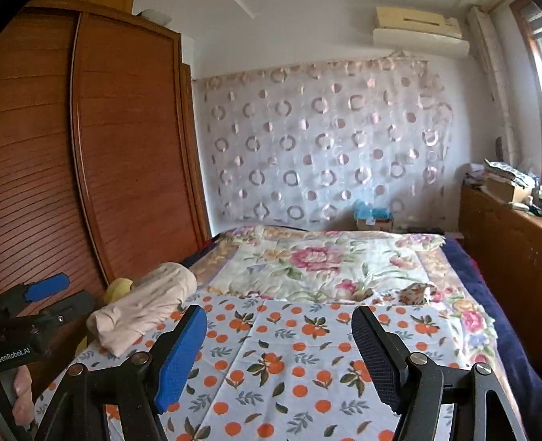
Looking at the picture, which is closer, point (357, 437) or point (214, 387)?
point (357, 437)

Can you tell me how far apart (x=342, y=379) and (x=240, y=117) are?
2185mm

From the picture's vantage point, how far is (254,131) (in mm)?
2091

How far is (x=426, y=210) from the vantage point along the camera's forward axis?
1829 millimetres

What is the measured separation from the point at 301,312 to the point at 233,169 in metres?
1.982

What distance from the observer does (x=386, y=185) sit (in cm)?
190.5

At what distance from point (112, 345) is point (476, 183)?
2.329 meters

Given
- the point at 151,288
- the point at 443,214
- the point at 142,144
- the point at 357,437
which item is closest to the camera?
the point at 357,437

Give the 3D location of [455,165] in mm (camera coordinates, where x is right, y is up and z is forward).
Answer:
(1578, 529, 1640)

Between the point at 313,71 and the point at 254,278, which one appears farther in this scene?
the point at 313,71

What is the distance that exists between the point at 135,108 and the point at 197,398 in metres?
1.148

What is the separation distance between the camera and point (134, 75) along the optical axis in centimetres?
88.3

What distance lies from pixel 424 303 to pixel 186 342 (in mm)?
814

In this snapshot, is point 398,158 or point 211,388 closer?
point 211,388

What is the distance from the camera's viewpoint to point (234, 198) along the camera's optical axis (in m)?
2.328

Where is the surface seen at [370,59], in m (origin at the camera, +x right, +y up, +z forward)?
(0.809, 1.386, 1.616)

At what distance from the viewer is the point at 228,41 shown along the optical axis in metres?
1.911

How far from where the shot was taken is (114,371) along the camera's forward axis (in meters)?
0.063

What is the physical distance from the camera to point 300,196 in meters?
2.142

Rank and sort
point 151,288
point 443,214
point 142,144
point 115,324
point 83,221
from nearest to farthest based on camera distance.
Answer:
point 115,324, point 151,288, point 83,221, point 142,144, point 443,214

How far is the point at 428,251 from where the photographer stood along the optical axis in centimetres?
110.2

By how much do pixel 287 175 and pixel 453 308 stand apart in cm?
169.7

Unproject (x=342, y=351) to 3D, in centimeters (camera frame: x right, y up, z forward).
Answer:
(10.6, -19.2, 31.4)
